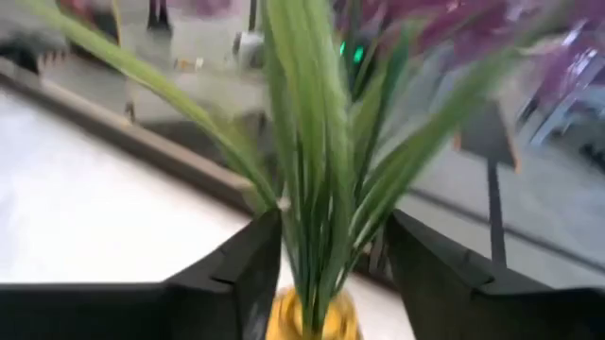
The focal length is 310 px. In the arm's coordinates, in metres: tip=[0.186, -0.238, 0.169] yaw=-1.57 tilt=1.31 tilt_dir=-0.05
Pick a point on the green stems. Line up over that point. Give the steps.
Green stems: at (317, 190)
Spot straight below the gripper: (336, 223)
Error right in the image ≈ -0.010 m
Error up in the image ≈ 0.000 m
Image right, in the arm's axes = (cos(yaw), sin(yaw)) = (cos(-1.57), sin(-1.57)) = (0.001, -1.000)
Image up, in the arm's axes = (-sin(yaw), cos(yaw)) = (1.000, 0.001)
Move = error right * image right + error up * image up = -0.010 * (0.001, -1.000) + 0.000 * (1.000, 0.001) = (0.000, 0.010) m
New position = tip + move = (0.186, -0.238) + (0.000, 0.010) = (0.186, -0.228) m
Distance to move = sqrt(0.000^2 + 0.010^2) = 0.010 m
Lined up before the move (within 0.02 m)? 0.010 < 0.02, so yes
